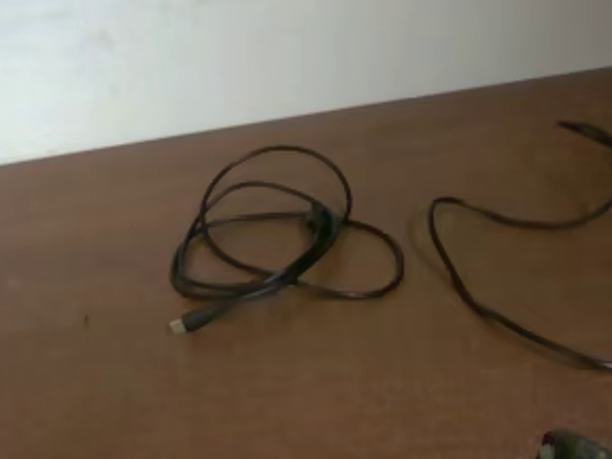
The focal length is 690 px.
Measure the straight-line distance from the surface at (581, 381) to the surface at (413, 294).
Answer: distance from the surface at (581, 381) to the surface at (413, 294) is roughly 9.6 cm
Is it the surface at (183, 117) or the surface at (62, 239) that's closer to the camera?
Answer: Measured from the camera, the closer of the surface at (183, 117) and the surface at (62, 239) is the surface at (62, 239).
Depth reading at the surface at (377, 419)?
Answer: The distance from the camera to the surface at (377, 419) comes out to 32.2 cm.
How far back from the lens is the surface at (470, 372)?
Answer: From the viewpoint of this photo, the surface at (470, 372) is 34.4 cm away.
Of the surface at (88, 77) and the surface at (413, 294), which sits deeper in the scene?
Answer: Comparing how far the surface at (88, 77) and the surface at (413, 294) are from the camera, the farther is the surface at (88, 77).
